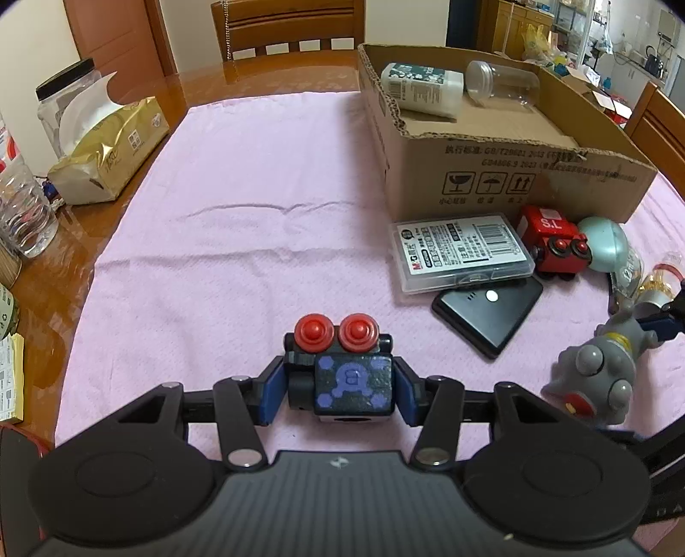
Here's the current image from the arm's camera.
[request] Say the depth of the surface at (321,19). Report lengths in centimeters. Format: JSON
[reply] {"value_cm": 57.7}
[request] Judging from the image, how far is the surface at (358,366) from the surface at (321,19) in centimeters? Format: JSON
[reply] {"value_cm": 82.5}
[request] The surface at (372,304) and the surface at (302,269): distance in centimeters? Format: JSON
[reply] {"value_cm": 5.0}
[request] Give me the range from the camera to the surface at (565,445). Report lengths in centimeters. Format: JSON
[reply] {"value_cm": 5.0}
